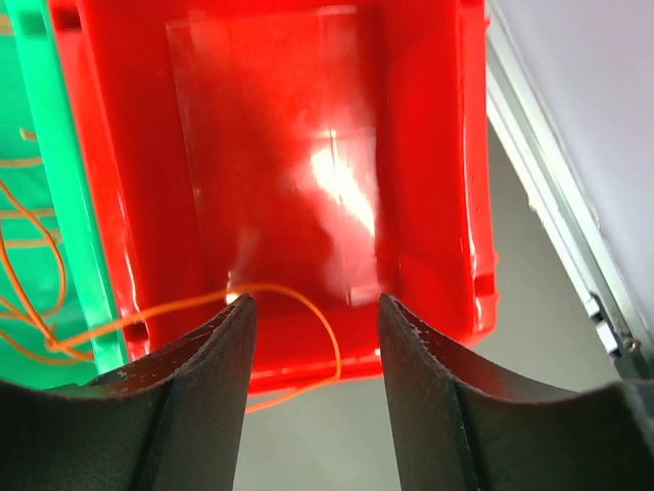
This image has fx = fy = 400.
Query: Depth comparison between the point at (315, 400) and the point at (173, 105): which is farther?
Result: The point at (315, 400)
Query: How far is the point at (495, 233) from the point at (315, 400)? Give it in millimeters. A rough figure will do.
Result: 133 millimeters
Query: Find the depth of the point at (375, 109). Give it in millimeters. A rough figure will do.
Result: 191 millimeters
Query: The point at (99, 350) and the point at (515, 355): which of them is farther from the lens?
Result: The point at (515, 355)
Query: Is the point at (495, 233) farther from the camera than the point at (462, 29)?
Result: Yep
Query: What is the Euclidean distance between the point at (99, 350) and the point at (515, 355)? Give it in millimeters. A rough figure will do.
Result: 208 millimeters
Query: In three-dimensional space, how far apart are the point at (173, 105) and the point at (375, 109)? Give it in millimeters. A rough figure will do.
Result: 92 millimeters
